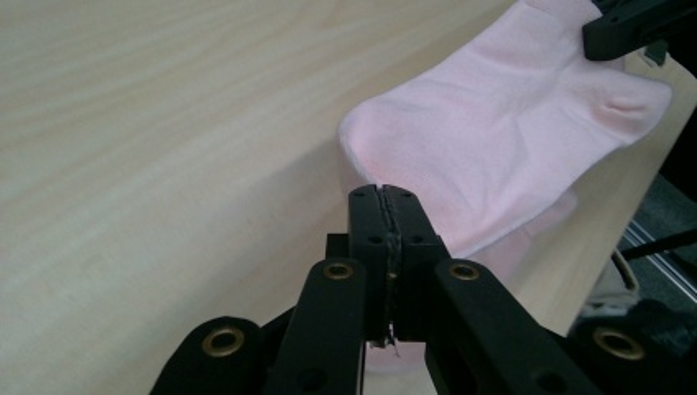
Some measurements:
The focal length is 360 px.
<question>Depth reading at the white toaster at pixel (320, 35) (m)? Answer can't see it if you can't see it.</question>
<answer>can't see it</answer>
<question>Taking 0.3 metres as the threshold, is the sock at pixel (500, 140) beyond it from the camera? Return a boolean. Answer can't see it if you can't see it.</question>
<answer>False</answer>
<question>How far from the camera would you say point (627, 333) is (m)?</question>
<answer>0.058 metres</answer>
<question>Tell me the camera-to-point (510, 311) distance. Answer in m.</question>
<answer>0.061 metres</answer>
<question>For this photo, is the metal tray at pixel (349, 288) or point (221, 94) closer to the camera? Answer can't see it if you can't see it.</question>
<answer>can't see it</answer>
